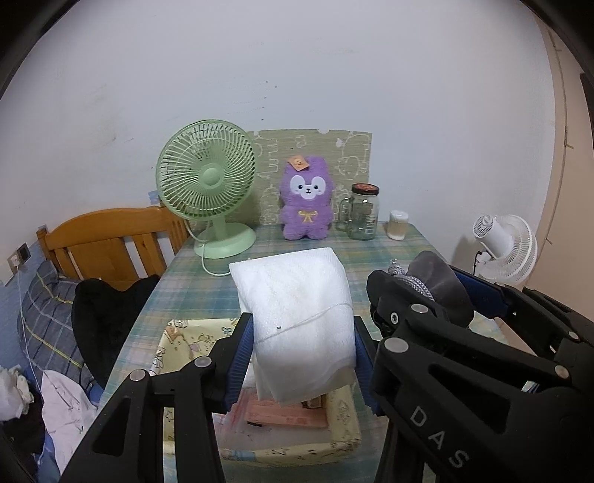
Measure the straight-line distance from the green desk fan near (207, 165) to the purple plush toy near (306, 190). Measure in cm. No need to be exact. around 26 cm
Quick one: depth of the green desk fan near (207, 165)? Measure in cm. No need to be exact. around 39 cm
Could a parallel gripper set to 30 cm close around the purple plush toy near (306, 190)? yes
